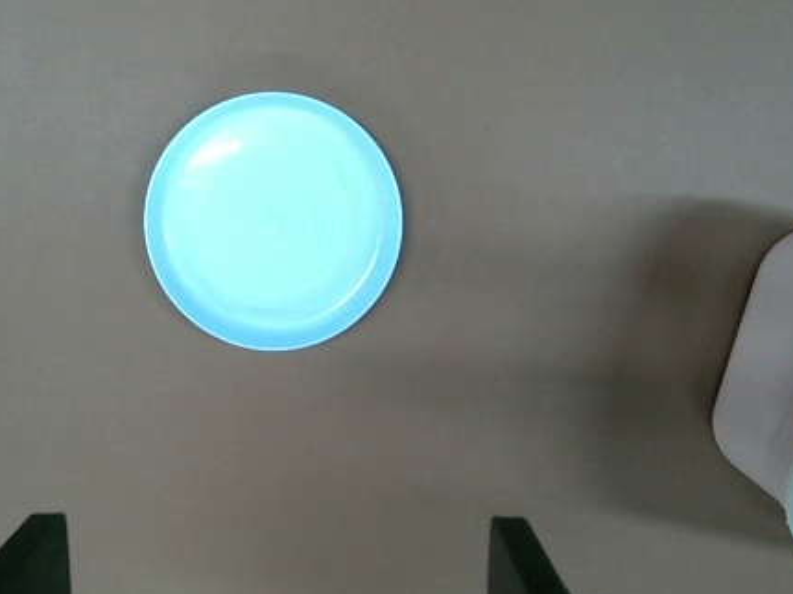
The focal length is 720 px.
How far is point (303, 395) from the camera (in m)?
0.553
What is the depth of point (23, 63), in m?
0.513
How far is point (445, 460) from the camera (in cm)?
56.3
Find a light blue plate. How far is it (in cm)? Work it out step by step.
Position in the image: (273, 209)
Endpoints: (144, 221), (401, 221)
Size in the image = 401 - 144 = 257 px
Actual size ≈ 18.5 cm
Distance = focal length · actual size / size in the image = 720 · 18.5 / 257 = 51.8 cm
